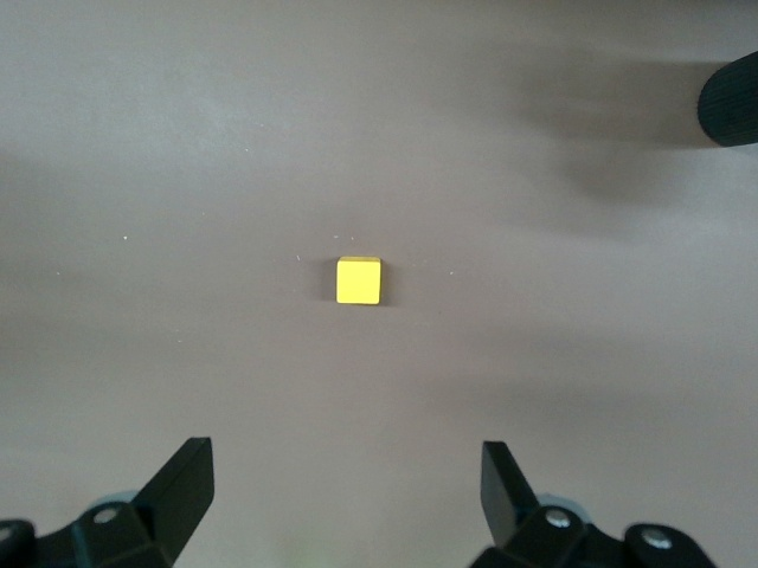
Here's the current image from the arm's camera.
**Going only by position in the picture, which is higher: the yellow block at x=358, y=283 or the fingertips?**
In the picture, the yellow block at x=358, y=283 appears higher than the fingertips.

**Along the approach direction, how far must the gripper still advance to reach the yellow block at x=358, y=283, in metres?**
About 0.372 metres along the axis.

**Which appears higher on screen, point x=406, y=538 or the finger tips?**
In the photo, the finger tips appear higher than point x=406, y=538.

